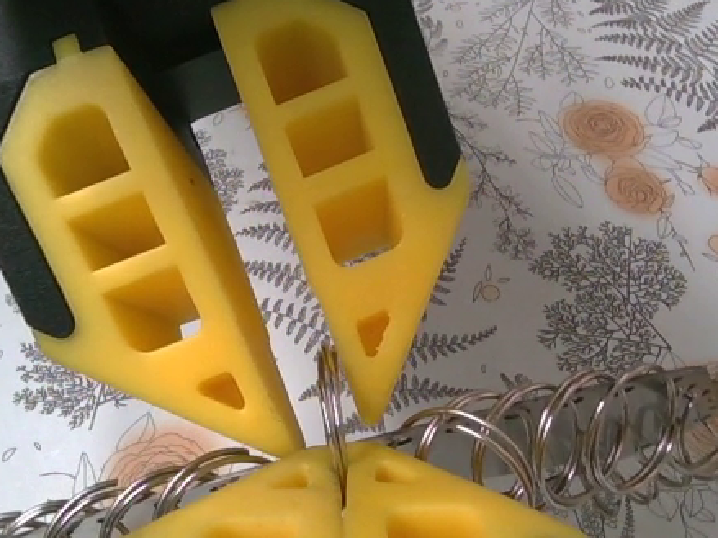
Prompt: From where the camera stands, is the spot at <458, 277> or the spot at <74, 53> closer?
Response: the spot at <74, 53>

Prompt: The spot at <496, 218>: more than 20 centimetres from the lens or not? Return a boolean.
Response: true

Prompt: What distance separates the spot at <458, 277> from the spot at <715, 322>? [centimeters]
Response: about 9.8 centimetres

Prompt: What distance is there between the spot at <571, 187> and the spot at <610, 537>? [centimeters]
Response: about 14.8 centimetres

